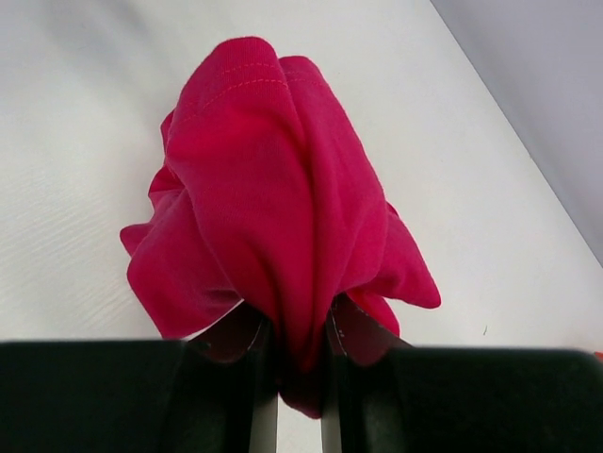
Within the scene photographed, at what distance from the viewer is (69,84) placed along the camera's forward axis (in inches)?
12.23

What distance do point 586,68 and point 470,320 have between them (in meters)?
0.384

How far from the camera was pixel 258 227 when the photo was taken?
3.99 inches

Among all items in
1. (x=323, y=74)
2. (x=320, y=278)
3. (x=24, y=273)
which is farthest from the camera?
(x=323, y=74)

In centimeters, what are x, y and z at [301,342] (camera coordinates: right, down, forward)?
(0.0, 2.9, 9.7)

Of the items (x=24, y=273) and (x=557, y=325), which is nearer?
(x=24, y=273)

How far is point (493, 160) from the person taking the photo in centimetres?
53.7

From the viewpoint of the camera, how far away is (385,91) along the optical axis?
1.553 ft

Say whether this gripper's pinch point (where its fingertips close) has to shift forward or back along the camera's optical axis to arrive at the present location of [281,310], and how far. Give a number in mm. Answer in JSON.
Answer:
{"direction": "back", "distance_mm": 51}

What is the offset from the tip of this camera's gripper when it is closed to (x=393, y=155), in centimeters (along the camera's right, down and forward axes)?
(11.3, -11.1, 30.3)

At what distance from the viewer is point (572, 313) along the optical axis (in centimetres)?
53.7

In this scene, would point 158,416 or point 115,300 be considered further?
point 115,300

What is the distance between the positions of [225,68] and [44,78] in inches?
10.92

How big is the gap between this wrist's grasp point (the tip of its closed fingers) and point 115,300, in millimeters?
207

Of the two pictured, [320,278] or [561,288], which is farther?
[561,288]

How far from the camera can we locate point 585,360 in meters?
0.033

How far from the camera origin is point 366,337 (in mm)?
78

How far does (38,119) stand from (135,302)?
6.60 inches

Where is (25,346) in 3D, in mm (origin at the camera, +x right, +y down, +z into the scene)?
(-26, 11, 34)

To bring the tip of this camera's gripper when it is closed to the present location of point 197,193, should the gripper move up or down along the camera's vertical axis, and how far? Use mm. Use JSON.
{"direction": "up", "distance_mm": 29}

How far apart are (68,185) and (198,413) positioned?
315 millimetres

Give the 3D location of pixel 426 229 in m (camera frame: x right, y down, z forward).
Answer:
(0.151, -0.002, 0.448)

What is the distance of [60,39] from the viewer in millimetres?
316

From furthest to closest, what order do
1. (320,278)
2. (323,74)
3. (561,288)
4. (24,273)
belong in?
1. (561,288)
2. (323,74)
3. (24,273)
4. (320,278)

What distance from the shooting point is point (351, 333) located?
0.081 m

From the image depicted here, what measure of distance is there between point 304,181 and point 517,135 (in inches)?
24.01
